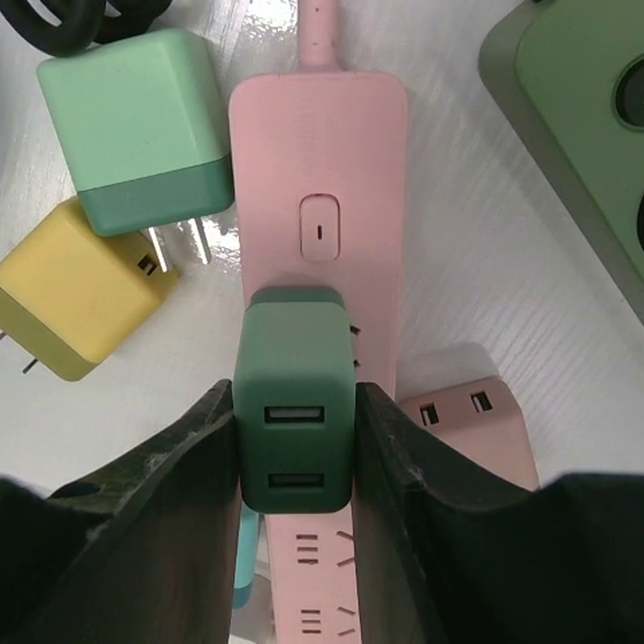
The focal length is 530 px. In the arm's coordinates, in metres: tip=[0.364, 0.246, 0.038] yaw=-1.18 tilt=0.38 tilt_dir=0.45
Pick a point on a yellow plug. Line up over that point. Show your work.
Yellow plug: pixel (73, 291)
Spot straight below the gripper: (297, 383)
Error right in the image: about -0.065 m
Error up in the image: about 0.021 m
Image right, in the arm's axes = (cos(yaw), sin(yaw)) = (cos(-1.18), sin(-1.18)) = (0.381, -0.925)
Image up, in the arm's axes = (-sin(yaw), cos(yaw)) = (0.925, 0.381)
Move = error right * image right + error up * image up = -0.065 * (0.381, -0.925) + 0.021 * (0.925, 0.381) = (-0.005, 0.068) m
Target = tip + move = (0.364, 0.246) + (-0.005, 0.068) = (0.359, 0.314) m
Length of the move = sqrt((-0.005)^2 + 0.068^2) = 0.068 m
Lined up to begin with (within 0.02 m)? 0.068 >= 0.02, so no
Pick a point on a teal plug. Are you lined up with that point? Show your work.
Teal plug: pixel (293, 383)
Spot straight below the gripper: (297, 383)
Error right in the image: about 0.000 m
Error up in the image: about 0.024 m
Image right, in the arm's axes = (cos(yaw), sin(yaw)) = (cos(-1.18), sin(-1.18)) = (0.381, -0.925)
Image up, in the arm's axes = (-sin(yaw), cos(yaw)) = (0.925, 0.381)
Move = error right * image right + error up * image up = 0.000 * (0.381, -0.925) + 0.024 * (0.925, 0.381) = (0.022, 0.009) m
Target = tip + move = (0.364, 0.246) + (0.022, 0.009) = (0.386, 0.255) m
Length of the move = sqrt(0.022^2 + 0.009^2) = 0.024 m
Lined up (within 0.02 m)? 0.024 >= 0.02, so no
